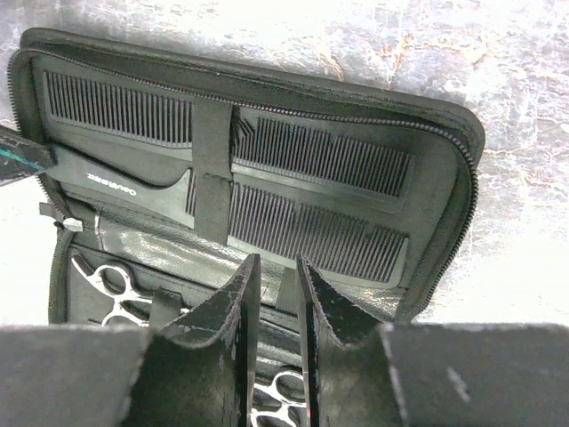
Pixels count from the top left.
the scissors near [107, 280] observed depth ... 0.220 m
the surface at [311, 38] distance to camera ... 0.150 m
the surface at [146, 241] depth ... 0.209 m
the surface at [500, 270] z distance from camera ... 0.161 m
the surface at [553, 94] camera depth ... 0.134 m
